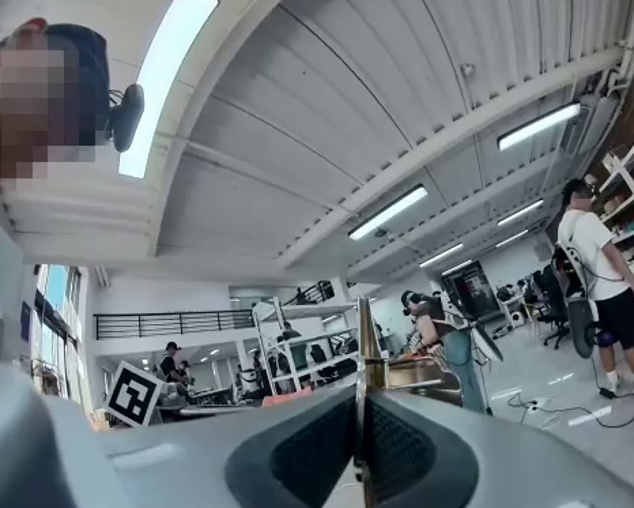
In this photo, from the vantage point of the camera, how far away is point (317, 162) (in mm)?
2037

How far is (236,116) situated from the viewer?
146.0cm

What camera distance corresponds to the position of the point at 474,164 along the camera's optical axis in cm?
231.4

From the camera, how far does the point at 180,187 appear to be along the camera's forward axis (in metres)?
1.840

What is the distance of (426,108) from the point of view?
157.9 cm

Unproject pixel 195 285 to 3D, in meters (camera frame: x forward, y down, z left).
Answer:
(7.267, 1.034, 4.560)

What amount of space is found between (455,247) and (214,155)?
4.753 meters

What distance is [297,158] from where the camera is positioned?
6.376 feet

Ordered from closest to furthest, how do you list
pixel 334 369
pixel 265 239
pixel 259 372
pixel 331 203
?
pixel 331 203
pixel 265 239
pixel 334 369
pixel 259 372

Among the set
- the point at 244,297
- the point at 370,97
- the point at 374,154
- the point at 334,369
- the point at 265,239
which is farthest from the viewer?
the point at 244,297

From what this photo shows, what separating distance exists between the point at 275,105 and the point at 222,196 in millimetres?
1061

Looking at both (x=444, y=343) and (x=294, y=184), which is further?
(x=294, y=184)

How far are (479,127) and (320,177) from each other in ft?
5.687

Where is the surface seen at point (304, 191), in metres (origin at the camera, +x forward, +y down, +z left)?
(2.323, -0.703, 0.154)

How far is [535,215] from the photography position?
3162mm

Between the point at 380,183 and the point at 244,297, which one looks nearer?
the point at 380,183

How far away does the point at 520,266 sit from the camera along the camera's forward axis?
11.604 ft

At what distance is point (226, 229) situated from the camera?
256.1cm

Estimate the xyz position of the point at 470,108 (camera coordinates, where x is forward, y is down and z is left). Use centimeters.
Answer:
(153.7, -157.1, -144.6)

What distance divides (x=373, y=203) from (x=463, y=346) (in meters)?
2.153

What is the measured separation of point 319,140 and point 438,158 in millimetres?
1537

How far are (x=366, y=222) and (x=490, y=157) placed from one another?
2.097 meters

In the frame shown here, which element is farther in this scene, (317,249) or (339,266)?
(339,266)
